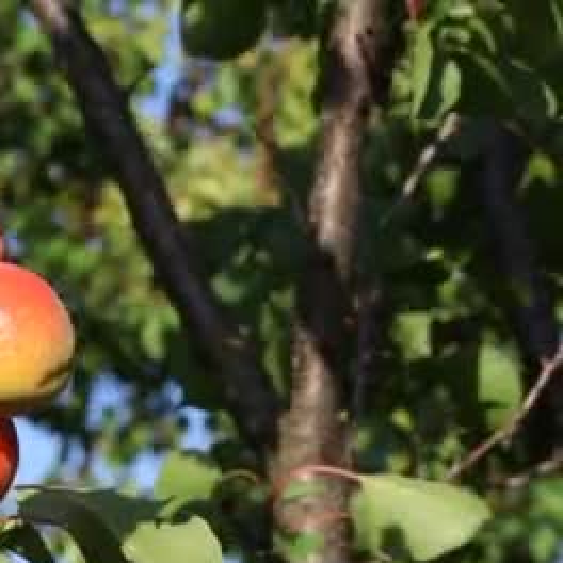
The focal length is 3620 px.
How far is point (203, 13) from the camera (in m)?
1.596
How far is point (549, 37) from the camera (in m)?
1.410
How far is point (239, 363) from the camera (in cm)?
151.9
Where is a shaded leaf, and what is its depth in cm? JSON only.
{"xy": [414, 517], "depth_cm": 135.3}
